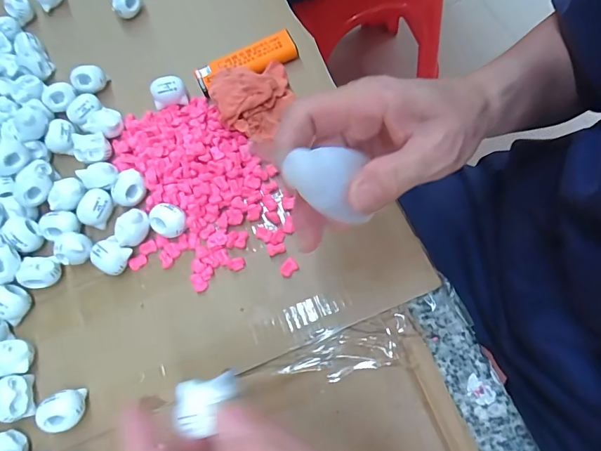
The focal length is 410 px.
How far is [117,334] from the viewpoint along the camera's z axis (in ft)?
0.875

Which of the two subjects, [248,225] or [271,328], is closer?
[271,328]

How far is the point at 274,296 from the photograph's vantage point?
26.5cm

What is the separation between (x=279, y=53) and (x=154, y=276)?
0.626 feet

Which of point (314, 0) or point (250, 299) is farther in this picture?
point (314, 0)

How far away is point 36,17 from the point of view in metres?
0.374

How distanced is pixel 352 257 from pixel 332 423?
9.9 centimetres

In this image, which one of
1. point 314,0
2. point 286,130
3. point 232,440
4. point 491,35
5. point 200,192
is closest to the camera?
point 232,440

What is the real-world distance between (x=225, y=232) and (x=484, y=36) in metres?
1.249

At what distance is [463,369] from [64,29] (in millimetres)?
427

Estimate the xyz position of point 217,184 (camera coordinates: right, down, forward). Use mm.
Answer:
(-57, -28, 286)

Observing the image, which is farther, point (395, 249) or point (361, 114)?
point (395, 249)

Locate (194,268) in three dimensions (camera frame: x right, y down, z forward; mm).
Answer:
(-70, 28, 273)

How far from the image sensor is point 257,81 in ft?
0.966

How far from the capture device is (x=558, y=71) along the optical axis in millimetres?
281

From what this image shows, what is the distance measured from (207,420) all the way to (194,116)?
219 mm

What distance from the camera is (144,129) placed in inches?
12.09

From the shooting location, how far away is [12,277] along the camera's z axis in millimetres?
273

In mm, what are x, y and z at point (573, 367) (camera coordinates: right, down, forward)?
(216, 112, 328)

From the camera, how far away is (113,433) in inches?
9.80

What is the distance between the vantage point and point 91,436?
250mm

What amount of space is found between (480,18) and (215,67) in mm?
1182

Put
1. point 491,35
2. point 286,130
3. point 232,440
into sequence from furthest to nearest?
point 491,35 > point 286,130 > point 232,440
